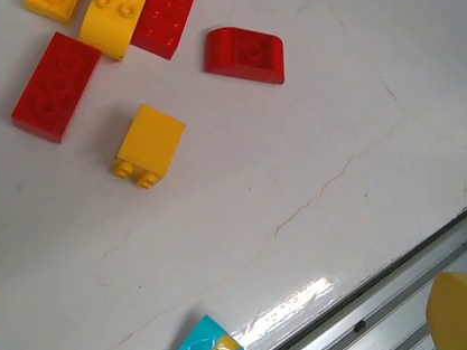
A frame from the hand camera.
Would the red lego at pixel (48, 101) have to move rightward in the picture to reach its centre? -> yes
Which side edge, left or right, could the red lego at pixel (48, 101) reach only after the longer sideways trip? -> right
